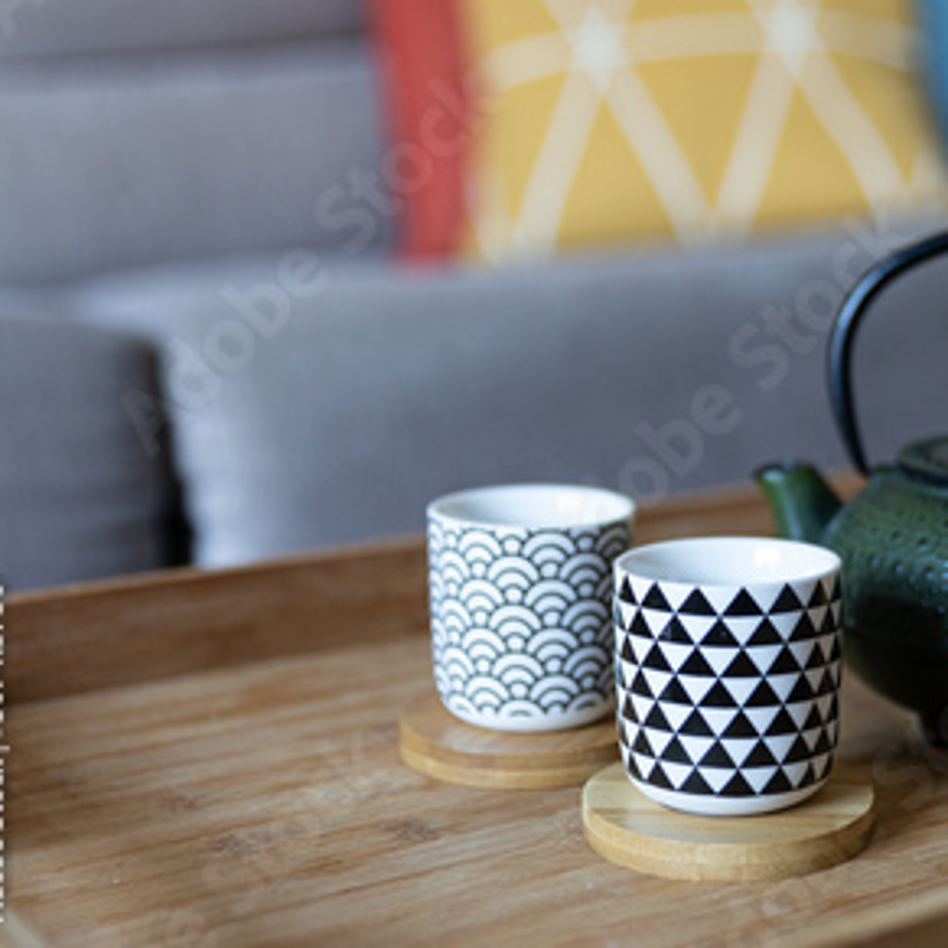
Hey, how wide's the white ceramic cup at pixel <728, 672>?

It measures about 0.082 m.

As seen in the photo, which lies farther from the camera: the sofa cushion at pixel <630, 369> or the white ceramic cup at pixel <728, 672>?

The sofa cushion.

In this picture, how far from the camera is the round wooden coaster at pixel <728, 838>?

I'd say 1.007 m.

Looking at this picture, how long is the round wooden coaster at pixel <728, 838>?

I'd say 0.104 m.

